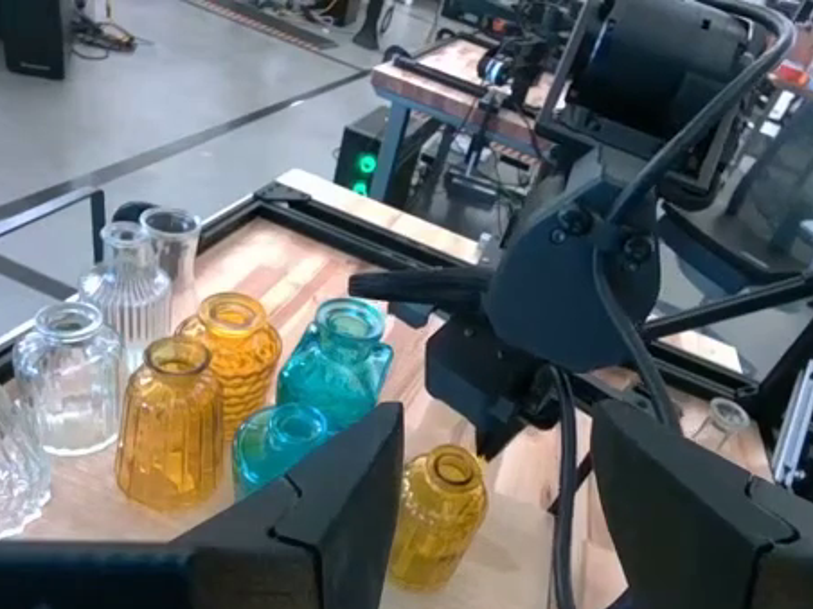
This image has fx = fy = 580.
Question: If the arm picks up objects in order from the left of the image to the right, which does it grab first, the amber at (x=443, y=485) or the amber-yellow vase at (x=168, y=460)?
Options: the amber | the amber-yellow vase
Answer: the amber-yellow vase

Question: A robot computes the horizontal offset from the teal vase at (x=279, y=433) to the amber at (x=443, y=485) in image pixels, with x increasing rightward. Is that offset positive or negative?
Options: negative | positive
Answer: positive

Question: Sideways bump of the amber-yellow vase at (x=168, y=460) with the gripper: leading edge is right or left, camera view?
Options: right | left
Answer: left

